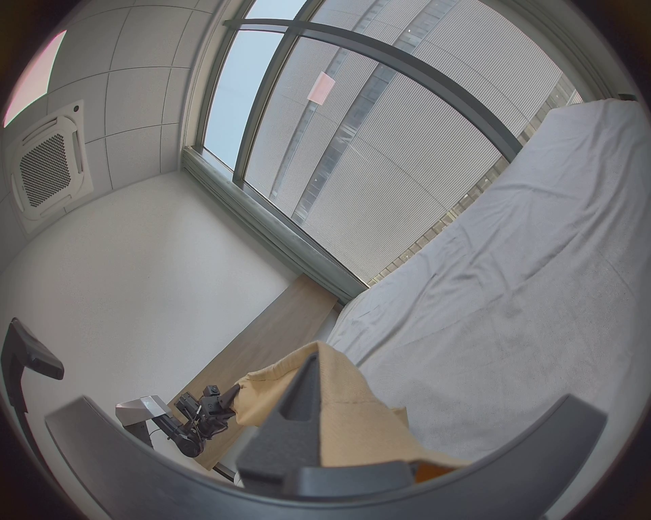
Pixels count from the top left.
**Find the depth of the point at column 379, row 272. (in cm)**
138.5 centimeters

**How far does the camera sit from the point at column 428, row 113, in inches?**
29.0 inches

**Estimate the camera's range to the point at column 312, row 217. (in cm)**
146.2 centimeters

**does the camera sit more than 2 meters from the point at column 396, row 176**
Nope

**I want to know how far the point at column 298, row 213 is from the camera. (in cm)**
151.0 centimeters

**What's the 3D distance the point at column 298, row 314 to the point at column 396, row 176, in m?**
1.181 meters

